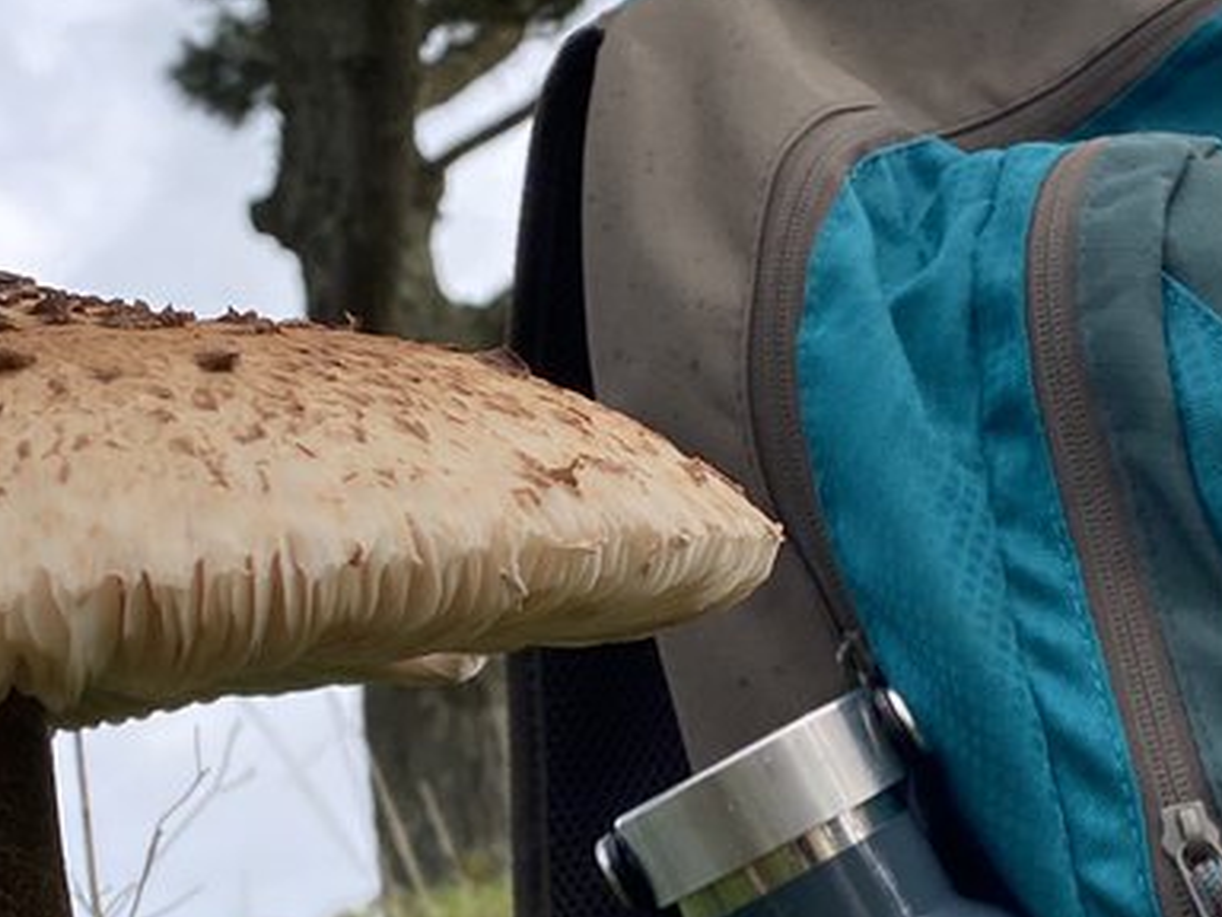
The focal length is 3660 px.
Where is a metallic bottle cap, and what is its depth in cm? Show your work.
Pixel: (762, 800)
Edge pixels: (612, 880), (902, 724)
Span in pixels = √((902 - 612)² + (880 - 724)²) = 329 px
Actual span ≈ 6.2 cm
Distance = focal length × actual span / span in pixels = 3660 × 6.2 / 329 = 69.0 cm
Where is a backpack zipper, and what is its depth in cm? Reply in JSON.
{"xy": [1188, 813], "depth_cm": 69.4}
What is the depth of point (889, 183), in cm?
77.5
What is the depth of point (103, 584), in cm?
52.5
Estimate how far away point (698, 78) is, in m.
0.792
